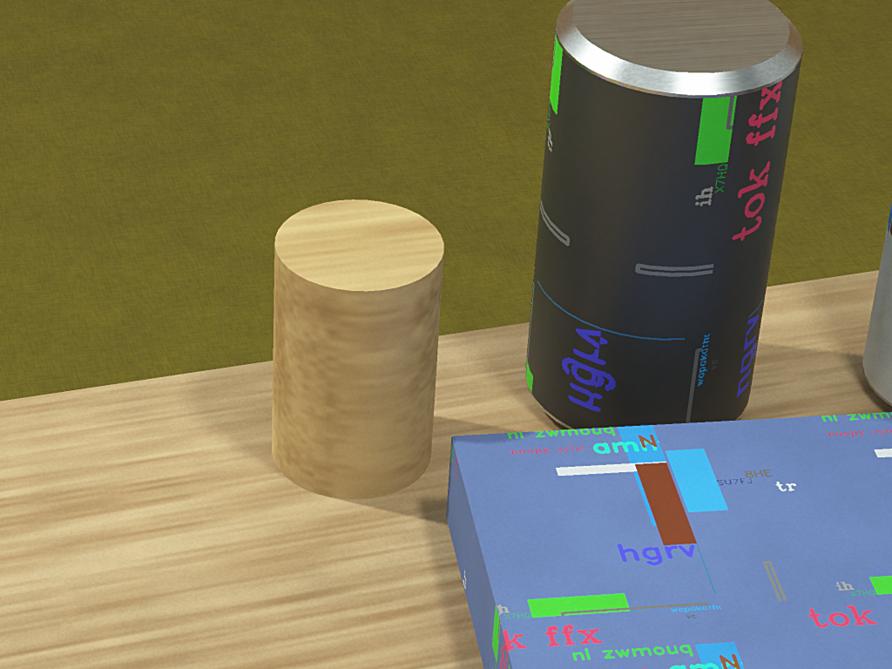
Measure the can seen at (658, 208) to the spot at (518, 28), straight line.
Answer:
Around 1945 millimetres.
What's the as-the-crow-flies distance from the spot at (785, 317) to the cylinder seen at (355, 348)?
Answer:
Around 172 millimetres.
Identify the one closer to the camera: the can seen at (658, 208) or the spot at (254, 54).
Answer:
The can seen at (658, 208).
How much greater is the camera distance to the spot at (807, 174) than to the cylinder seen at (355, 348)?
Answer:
Around 1707 millimetres.
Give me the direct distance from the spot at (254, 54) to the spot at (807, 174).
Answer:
Around 580 millimetres.
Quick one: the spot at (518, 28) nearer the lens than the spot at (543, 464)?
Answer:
No.
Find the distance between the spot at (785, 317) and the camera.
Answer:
Around 749 millimetres.
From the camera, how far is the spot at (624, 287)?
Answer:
Around 654 millimetres.
